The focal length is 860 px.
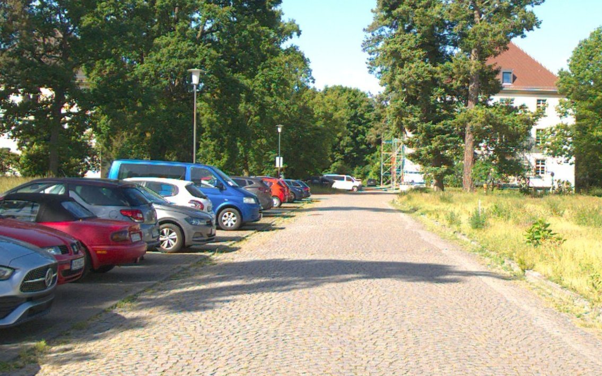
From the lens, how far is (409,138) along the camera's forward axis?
221 ft

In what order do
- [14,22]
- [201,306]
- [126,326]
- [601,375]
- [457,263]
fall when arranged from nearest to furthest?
[601,375], [126,326], [201,306], [457,263], [14,22]

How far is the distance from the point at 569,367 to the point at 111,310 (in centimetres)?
577

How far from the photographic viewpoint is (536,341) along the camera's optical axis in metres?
8.15

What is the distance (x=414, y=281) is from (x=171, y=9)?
6251 centimetres

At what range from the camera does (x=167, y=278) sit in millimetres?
13746

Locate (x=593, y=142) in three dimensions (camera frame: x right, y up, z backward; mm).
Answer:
(24279, 3618, -69198)

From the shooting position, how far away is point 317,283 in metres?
12.4

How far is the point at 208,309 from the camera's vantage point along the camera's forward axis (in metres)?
10.1

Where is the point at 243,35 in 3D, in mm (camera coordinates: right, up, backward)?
(-4987, 12787, -75940)

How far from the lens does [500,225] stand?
24.2 metres

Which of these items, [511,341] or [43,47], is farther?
[43,47]

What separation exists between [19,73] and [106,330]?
152 feet

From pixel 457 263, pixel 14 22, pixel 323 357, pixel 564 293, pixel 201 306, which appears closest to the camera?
pixel 323 357

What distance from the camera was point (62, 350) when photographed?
8312 millimetres

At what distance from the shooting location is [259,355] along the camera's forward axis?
7.46m

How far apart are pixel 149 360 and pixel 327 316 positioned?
2586mm

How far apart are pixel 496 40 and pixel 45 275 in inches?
2176

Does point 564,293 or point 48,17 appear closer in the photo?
point 564,293

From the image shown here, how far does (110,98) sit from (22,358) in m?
59.7

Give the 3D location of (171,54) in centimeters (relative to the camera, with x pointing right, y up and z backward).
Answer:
(-1077, 1061, -7263)

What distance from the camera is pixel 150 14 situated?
8095 centimetres
